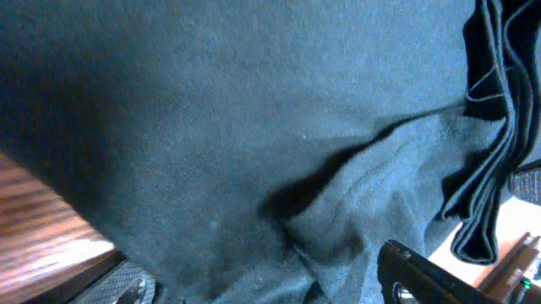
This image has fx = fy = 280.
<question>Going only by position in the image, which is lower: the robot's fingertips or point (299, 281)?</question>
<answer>Point (299, 281).</answer>
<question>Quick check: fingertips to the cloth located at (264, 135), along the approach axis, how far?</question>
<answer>20 millimetres.</answer>
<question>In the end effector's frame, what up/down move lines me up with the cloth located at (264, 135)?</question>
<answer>Up 35 millimetres.</answer>
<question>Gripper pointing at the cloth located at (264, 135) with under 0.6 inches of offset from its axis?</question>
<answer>No.</answer>
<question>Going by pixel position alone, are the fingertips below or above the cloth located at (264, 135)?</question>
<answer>Below.</answer>
